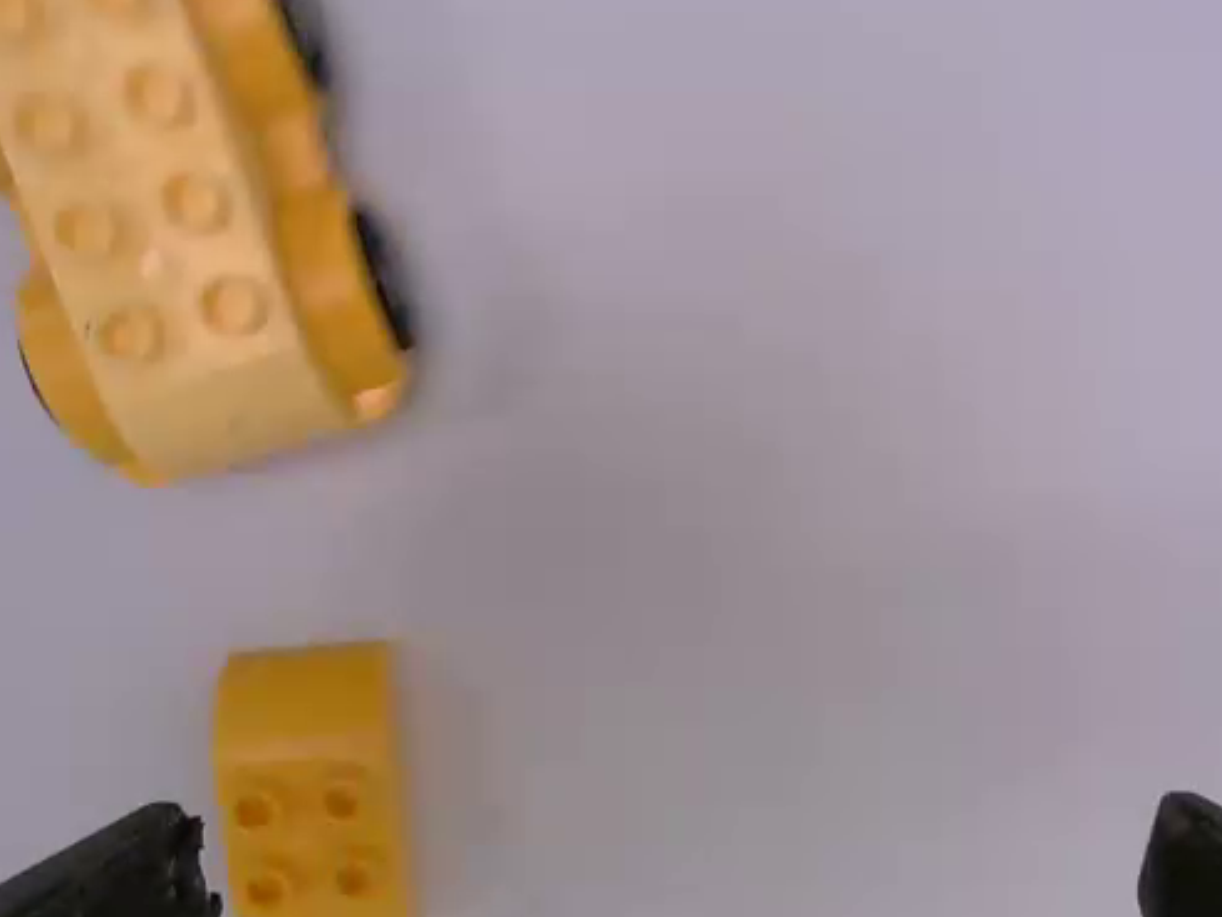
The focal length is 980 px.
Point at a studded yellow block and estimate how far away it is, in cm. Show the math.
Pixel: (95, 43)
Edge pixels: (22, 217), (319, 98)
Size in pixels = sqrt((319 - 22)^2 + (217 - 98)^2) = 320 px
True size: about 4.5 cm
Depth = focal length * true size / size in pixels = 980 * 4.5 / 320 = 13.8 cm
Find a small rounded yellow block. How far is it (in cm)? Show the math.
Pixel: (303, 724)
Edge pixels: (221, 805), (403, 786)
Size in pixels = sqrt((403 - 221)^2 + (805 - 786)^2) = 183 px
True size: about 3.1 cm
Depth = focal length * true size / size in pixels = 980 * 3.1 / 183 = 16.6 cm
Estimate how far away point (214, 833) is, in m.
0.192
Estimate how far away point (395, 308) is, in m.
0.164
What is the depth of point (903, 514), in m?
0.196
